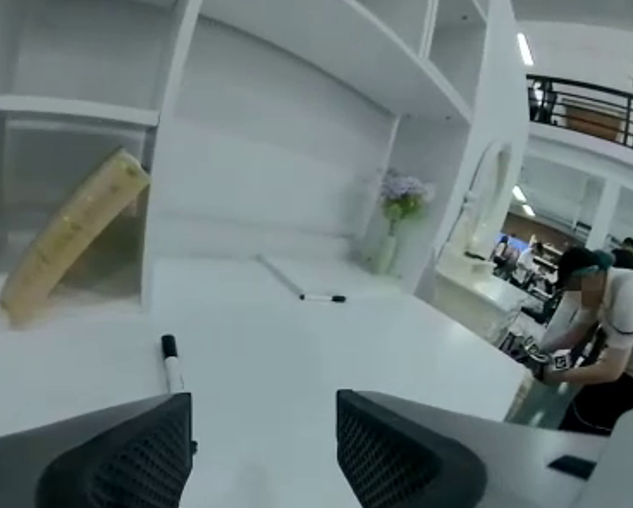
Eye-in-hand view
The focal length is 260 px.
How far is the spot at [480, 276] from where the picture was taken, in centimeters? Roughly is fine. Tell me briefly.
Around 159 cm.

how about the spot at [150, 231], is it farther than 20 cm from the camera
Yes.

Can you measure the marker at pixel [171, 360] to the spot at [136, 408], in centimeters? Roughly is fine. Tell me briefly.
approx 22 cm

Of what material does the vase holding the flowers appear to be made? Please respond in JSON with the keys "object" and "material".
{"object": "vase", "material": "glass or clear plastic"}

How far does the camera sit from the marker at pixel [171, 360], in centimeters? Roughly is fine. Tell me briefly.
Looks like 24 cm.

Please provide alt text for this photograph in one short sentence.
A gripper's two dark jaws extend over a white desk with shelving and black-capped markers.

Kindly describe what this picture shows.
The picture shows a white desk with built-in shelves, a vase of pale purple flowers and black-capped markers, seen from above two dark gripper jaws, with a person working in the room to the right.

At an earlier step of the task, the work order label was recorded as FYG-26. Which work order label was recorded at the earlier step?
The label was FYG-26.

